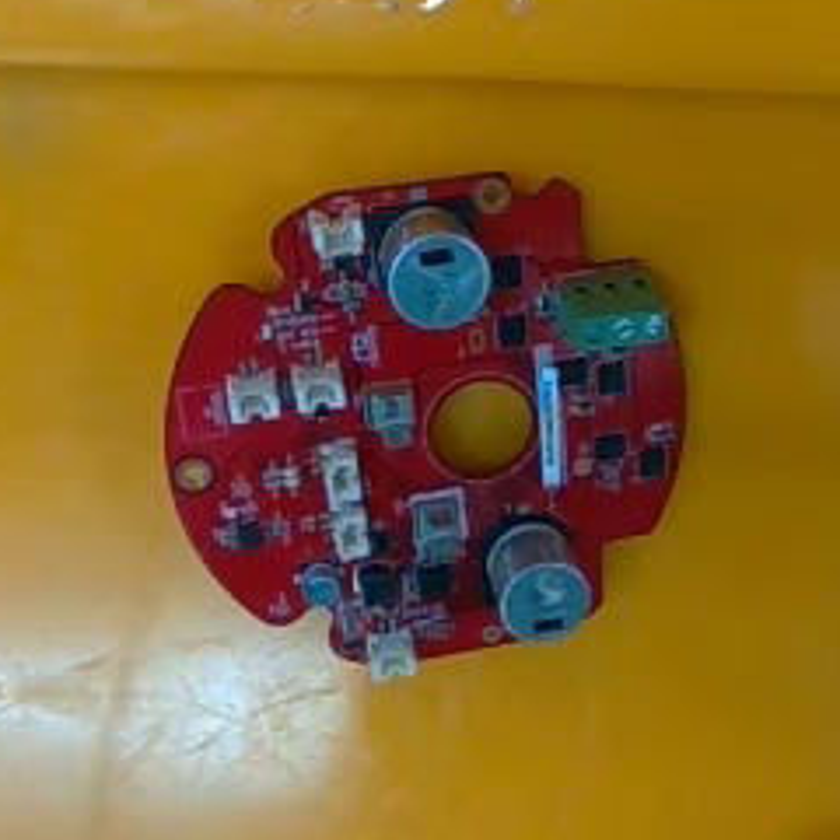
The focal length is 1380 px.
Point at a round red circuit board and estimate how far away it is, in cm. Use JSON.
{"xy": [302, 446], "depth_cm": 23.6}
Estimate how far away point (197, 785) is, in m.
0.280
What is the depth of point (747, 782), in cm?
28.5
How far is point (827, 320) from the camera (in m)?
0.246
